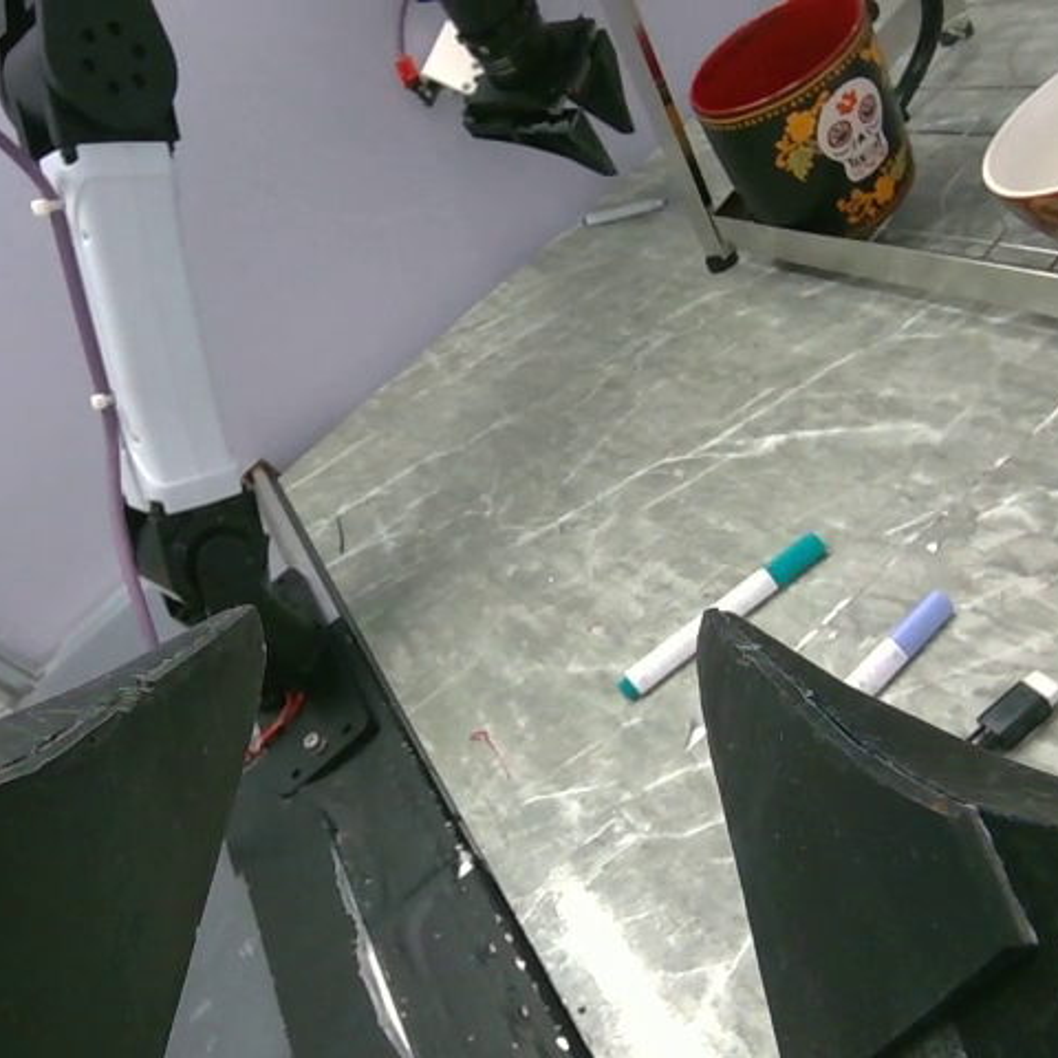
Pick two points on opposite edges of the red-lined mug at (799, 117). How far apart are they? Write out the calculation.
Real span ≈ 12.0 cm
Opposite edges: (699, 117), (904, 117)
Span in the image = 904 − 699 = 205 px
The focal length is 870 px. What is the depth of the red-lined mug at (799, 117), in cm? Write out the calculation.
Distance = focal length × real span ÷ span in the image = 870 × 12.0 ÷ 205 = 50.9 cm
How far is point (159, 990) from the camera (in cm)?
10.7
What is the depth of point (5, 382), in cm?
69.6
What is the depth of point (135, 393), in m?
0.468
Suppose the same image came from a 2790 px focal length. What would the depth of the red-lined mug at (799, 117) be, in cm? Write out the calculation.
Distance = focal length × real span ÷ span in the image = 2790 × 12.0 ÷ 205 = 163.3 cm
